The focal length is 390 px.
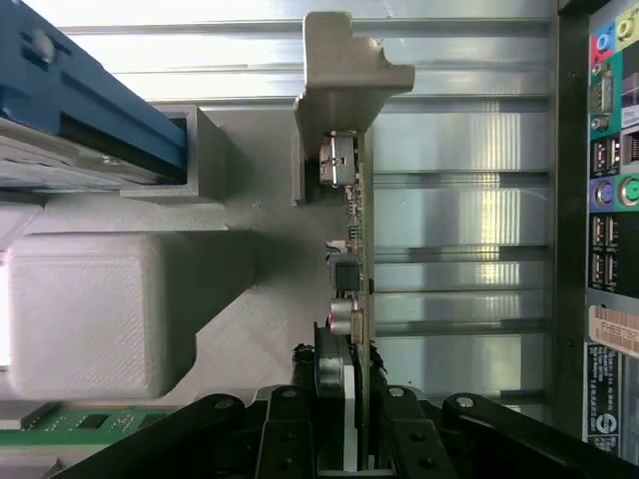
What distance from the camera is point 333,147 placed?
12.1 centimetres

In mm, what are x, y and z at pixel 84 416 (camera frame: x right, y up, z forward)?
(-119, -88, 197)

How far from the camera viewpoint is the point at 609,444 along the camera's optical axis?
0.647ft

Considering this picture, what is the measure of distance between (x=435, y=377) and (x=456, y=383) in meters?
0.012

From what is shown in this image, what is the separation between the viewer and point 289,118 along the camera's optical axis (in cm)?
20.3

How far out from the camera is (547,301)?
204 mm

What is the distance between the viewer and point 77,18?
206 millimetres

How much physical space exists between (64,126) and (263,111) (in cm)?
12.5

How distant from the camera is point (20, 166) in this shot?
0.397 feet

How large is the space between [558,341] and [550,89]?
5.05 inches

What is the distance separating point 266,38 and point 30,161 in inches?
5.39

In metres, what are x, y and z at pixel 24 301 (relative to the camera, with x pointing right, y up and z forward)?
(-0.048, -0.010, 0.064)

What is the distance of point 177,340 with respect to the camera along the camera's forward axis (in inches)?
2.76

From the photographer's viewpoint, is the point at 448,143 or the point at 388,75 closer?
the point at 388,75

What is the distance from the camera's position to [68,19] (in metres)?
0.207

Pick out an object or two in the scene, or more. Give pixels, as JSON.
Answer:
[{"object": "edge-on gpu", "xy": [351, 253]}]

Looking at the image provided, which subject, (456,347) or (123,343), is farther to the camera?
(456,347)

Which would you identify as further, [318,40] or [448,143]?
[448,143]
